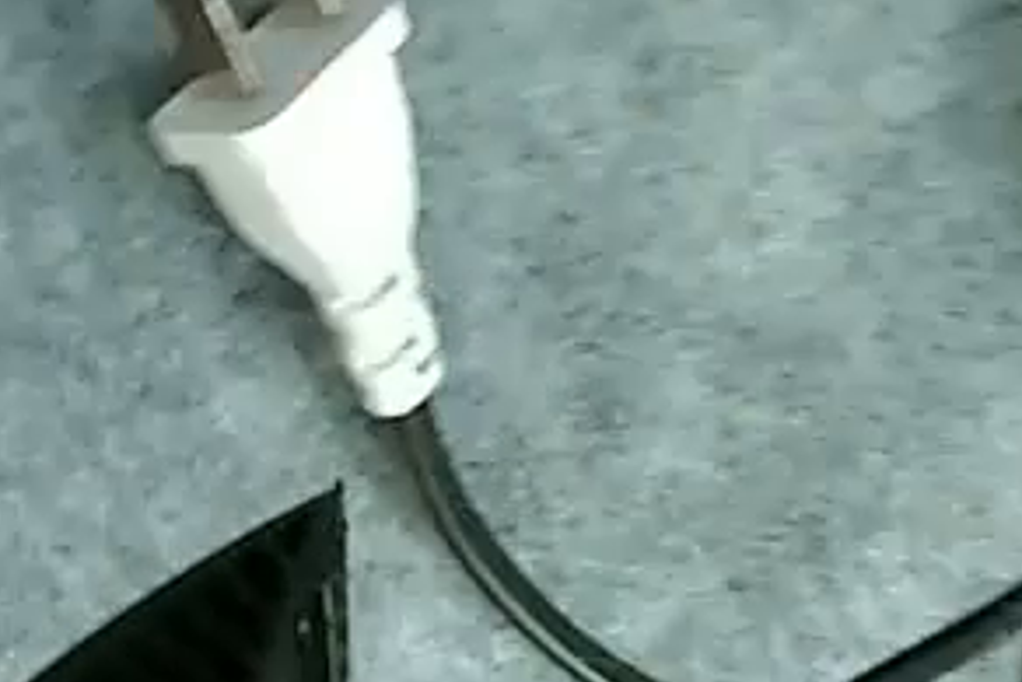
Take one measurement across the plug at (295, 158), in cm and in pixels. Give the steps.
Physical size ~ 1.9 cm
Endpoints: (224, 217), (397, 76)
Size in pixels = sqrt((397 - 224)**2 + (217 - 76)**2) = 223 px
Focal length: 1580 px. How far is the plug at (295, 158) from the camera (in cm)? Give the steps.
Distance from the camera = focal length * physical size / size in pixels = 1580 * 1.9 / 223 = 13.5 cm
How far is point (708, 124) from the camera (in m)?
0.150
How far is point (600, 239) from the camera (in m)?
0.157
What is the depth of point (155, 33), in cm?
15.0
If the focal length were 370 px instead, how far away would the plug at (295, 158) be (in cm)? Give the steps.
Distance from the camera = focal length * physical size / size in pixels = 370 * 1.9 / 223 = 3.2 cm
